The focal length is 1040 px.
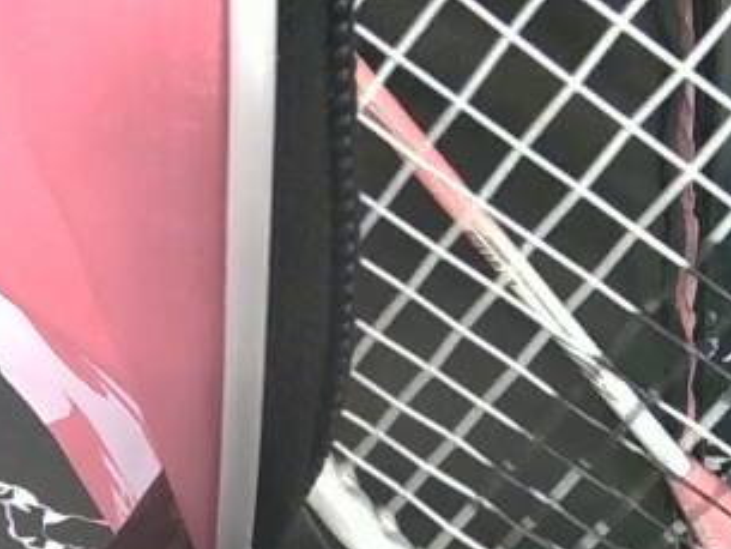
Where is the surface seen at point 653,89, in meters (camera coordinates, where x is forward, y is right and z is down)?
(0.270, 0.070, -0.045)

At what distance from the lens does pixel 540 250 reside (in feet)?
0.942

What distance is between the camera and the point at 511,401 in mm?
310

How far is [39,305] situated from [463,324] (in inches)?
4.56

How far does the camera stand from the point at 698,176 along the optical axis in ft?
0.933

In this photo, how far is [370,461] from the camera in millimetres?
313

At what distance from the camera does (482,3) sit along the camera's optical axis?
25.3 centimetres

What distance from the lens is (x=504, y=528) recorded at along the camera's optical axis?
334 mm

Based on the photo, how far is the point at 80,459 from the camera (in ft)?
0.963

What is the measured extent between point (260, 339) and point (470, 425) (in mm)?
224

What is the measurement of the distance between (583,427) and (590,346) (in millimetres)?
29

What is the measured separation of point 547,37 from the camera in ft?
0.849

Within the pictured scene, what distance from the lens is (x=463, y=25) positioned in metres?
0.254

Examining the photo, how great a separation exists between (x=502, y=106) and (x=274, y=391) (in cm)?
18.1

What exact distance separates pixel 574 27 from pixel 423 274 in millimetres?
72

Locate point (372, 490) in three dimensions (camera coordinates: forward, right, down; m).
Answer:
(0.318, 0.002, 0.066)

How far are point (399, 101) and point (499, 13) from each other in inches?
1.21

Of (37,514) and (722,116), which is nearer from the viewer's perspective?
(722,116)

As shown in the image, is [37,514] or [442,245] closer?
[442,245]

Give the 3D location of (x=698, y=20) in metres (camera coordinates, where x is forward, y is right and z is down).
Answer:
(0.264, 0.078, -0.060)
